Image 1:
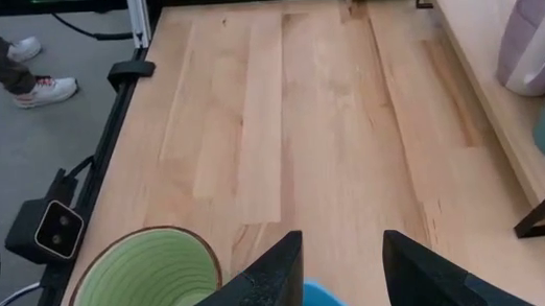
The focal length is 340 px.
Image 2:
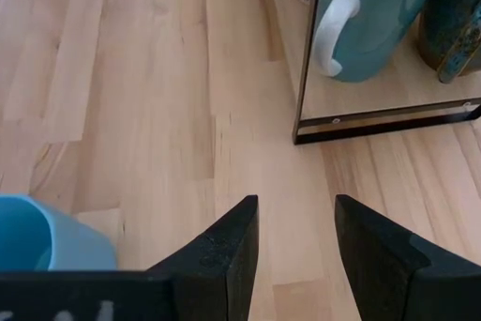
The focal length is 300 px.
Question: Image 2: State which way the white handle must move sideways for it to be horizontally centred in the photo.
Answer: left

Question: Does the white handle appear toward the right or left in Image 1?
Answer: right

